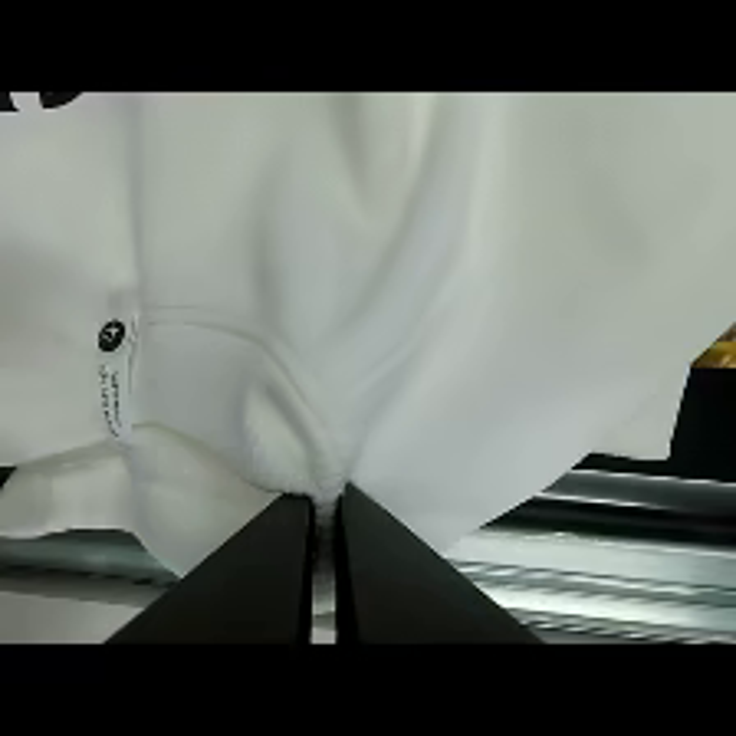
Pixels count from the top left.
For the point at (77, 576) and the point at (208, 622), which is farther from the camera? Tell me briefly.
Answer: Farther: the point at (77, 576)
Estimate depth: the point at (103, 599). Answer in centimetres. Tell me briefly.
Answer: I'd say 32.4 cm.
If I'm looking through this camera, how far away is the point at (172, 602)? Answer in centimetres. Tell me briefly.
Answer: About 12.6 cm from the camera.
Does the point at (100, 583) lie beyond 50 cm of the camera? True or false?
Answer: false
